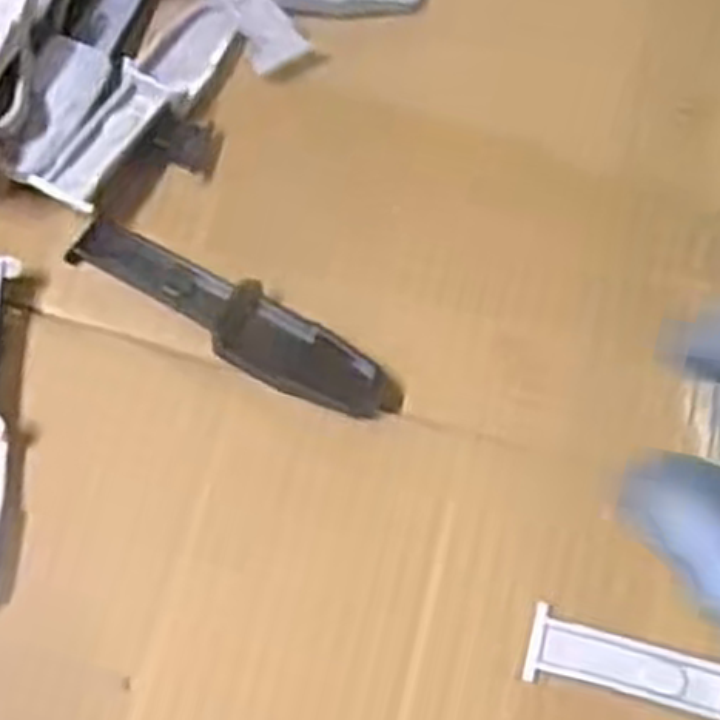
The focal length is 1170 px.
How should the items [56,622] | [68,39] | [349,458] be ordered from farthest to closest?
[68,39]
[349,458]
[56,622]

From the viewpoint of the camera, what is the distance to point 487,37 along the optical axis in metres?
0.422

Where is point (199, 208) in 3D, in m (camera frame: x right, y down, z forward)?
(-0.051, -0.048, 0.370)

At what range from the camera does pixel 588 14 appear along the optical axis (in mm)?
435

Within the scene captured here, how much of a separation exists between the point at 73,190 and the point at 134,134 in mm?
31

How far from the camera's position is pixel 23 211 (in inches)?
14.14

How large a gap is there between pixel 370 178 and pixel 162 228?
72 millimetres

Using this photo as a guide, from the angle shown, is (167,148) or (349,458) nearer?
(349,458)

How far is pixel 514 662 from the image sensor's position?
0.317 meters

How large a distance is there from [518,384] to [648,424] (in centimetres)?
3.9

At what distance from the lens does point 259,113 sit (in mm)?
388

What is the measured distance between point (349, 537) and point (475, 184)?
0.134 meters

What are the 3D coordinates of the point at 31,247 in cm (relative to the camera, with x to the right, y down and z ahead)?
(-10.1, -3.5, 35.3)

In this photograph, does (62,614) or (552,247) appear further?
(552,247)

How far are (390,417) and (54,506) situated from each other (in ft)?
0.328

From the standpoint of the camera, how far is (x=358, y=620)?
0.317m

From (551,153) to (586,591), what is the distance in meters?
0.153

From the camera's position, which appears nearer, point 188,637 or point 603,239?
point 188,637

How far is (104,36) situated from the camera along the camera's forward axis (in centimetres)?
38.0

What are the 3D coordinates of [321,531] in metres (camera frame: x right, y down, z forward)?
(-0.011, 0.048, 0.325)

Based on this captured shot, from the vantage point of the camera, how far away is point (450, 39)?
0.418 m

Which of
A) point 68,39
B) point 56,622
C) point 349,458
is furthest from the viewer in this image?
point 68,39

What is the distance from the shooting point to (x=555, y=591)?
1.070 feet
